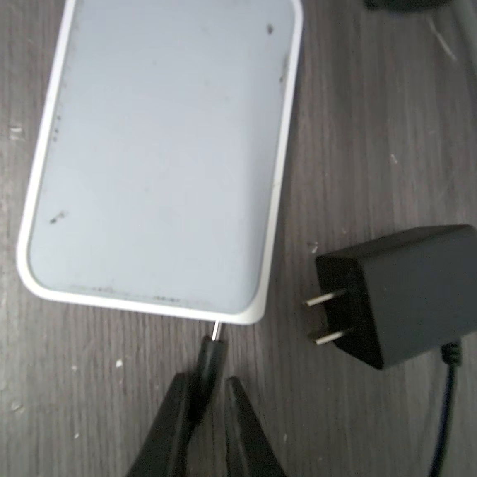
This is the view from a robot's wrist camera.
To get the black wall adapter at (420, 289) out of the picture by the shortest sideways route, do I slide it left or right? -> right
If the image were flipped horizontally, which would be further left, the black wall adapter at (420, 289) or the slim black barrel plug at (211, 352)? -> the black wall adapter
